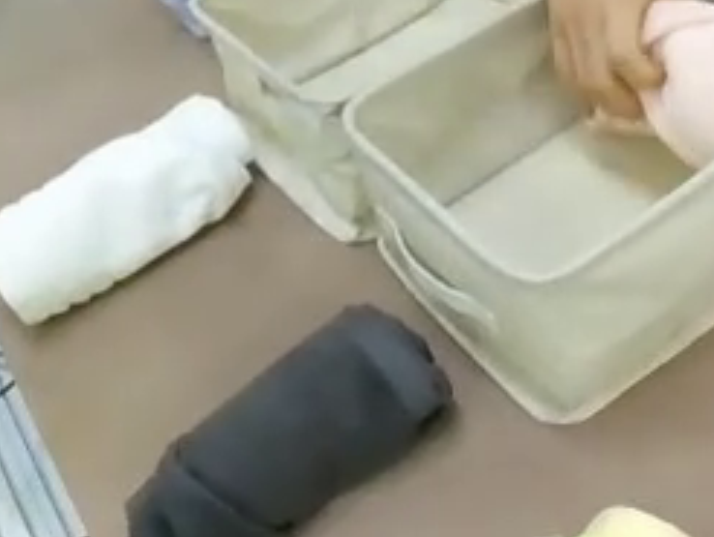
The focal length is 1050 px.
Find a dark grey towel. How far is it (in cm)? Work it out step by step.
Position in the image: (352, 399)
Endpoints: (240, 392), (324, 503)
Apparent size = sqrt((324 - 240)^2 + (503 - 392)^2) = 139 px
True size ≈ 8.5 cm
Distance = focal length * true size / apparent size = 1050 * 8.5 / 139 = 64.2 cm
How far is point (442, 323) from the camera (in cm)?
70.3
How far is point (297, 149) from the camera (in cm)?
79.0
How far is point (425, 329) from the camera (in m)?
0.713
